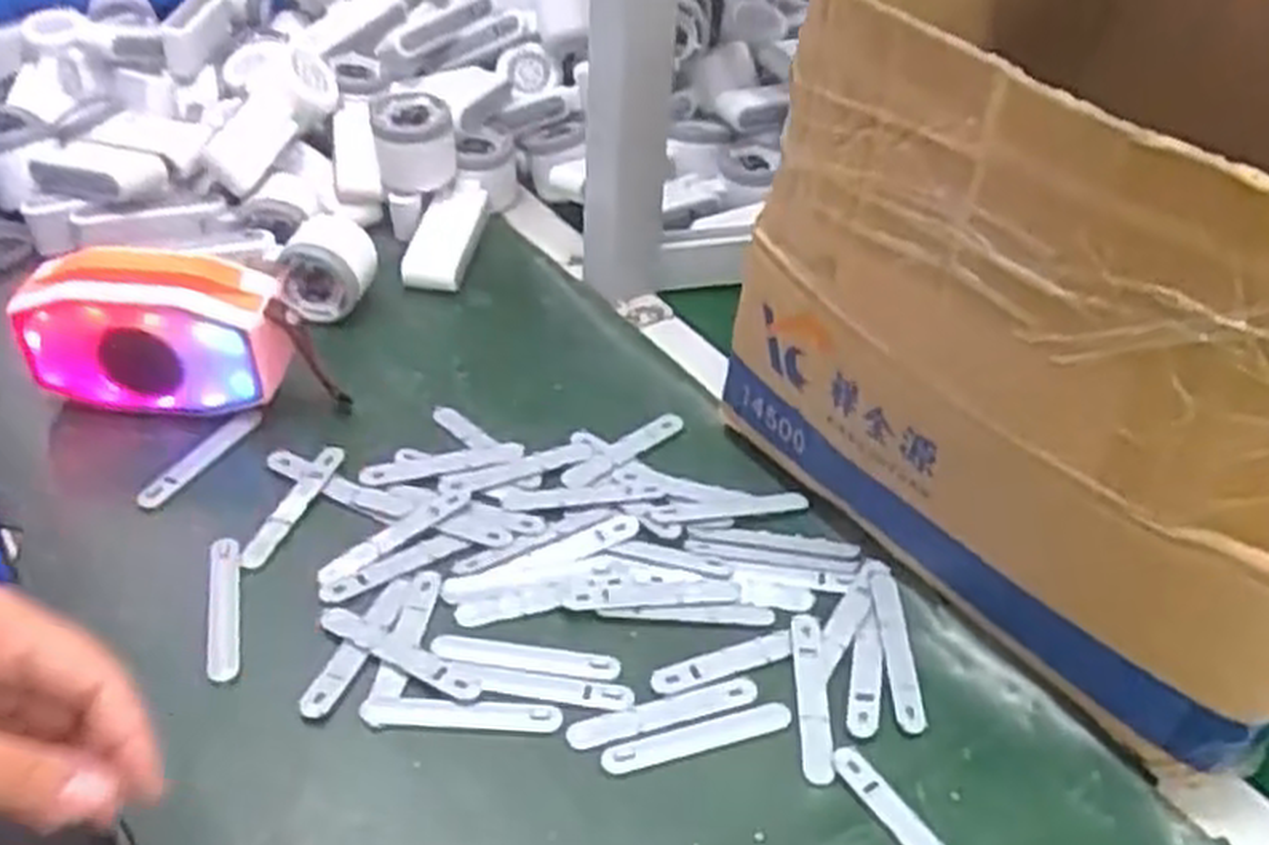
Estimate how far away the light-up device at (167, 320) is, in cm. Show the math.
Opposite edges: (9, 327), (293, 341)
True size: about 16.7 cm
Size in pixels = sqrt((293 - 9)^2 + (341 - 327)^2) = 284 px
Focal length: about 1110 px
Depth = focal length * true size / size in pixels = 1110 * 16.7 / 284 = 65.3 cm
